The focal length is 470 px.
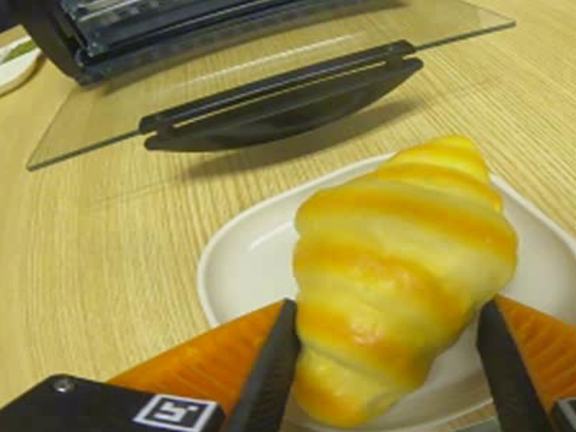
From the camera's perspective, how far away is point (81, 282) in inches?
9.76

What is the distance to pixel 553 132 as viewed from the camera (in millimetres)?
228

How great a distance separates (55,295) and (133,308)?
0.06 meters

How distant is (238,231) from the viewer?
0.747 feet

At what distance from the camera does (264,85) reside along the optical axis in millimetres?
222

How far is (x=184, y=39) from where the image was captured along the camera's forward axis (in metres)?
0.36

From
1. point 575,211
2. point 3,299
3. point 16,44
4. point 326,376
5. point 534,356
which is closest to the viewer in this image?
point 534,356

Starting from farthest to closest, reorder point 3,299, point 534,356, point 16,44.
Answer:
1. point 16,44
2. point 3,299
3. point 534,356

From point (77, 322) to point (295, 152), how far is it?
167mm

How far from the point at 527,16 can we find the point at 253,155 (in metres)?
0.25

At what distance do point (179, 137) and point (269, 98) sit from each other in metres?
0.05

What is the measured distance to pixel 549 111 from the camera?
23.8 cm

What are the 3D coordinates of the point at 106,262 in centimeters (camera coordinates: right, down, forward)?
(-10.4, 3.2, 25.3)

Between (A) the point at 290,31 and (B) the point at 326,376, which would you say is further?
(A) the point at 290,31

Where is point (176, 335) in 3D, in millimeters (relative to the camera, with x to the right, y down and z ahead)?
(-54, 65, 214)

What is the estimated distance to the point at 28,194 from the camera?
312mm

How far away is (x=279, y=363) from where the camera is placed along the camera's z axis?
12.3 cm

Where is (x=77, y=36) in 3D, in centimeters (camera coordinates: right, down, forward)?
(-18.8, -16.1, 34.7)

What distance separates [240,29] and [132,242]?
24.2 centimetres

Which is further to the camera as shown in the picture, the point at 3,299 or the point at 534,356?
the point at 3,299

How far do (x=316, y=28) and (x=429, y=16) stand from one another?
9.6cm

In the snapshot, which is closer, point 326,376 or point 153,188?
point 326,376

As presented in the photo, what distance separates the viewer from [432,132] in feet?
0.83
